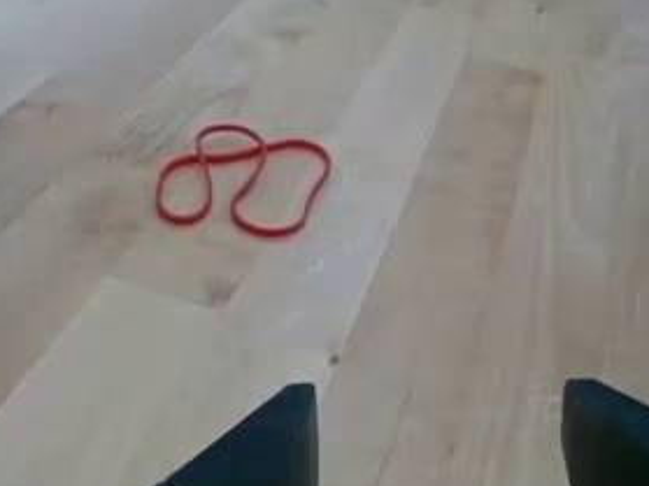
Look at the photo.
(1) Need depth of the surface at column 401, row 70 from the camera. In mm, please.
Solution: Around 424 mm.
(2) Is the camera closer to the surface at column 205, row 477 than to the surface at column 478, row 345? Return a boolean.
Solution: True
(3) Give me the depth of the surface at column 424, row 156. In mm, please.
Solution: Around 364 mm.
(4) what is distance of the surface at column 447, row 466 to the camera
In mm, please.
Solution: Around 238 mm.
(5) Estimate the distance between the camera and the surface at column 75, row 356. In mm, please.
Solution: Around 256 mm.
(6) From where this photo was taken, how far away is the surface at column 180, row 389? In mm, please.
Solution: Around 250 mm.
